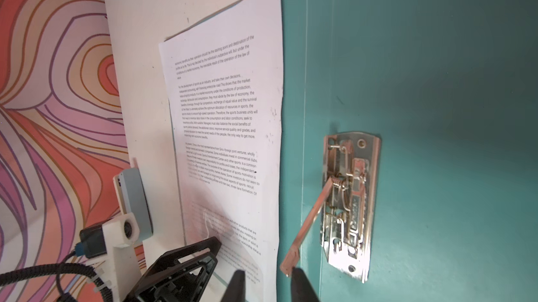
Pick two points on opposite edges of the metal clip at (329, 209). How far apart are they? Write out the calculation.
Physical size ≈ 9.2 cm
Edges: (325, 256), (336, 134)
Apparent size = sqrt((336 - 325)^2 + (256 - 134)^2) = 122 px
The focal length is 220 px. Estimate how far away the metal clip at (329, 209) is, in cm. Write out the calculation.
Distance from the camera = focal length * physical size / apparent size = 220 * 9.2 / 122 = 16.6 cm
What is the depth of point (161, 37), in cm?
31.6
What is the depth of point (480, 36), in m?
0.10
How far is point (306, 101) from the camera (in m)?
0.17
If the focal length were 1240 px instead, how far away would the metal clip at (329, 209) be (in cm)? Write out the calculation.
Distance from the camera = focal length * physical size / apparent size = 1240 * 9.2 / 122 = 93.5 cm
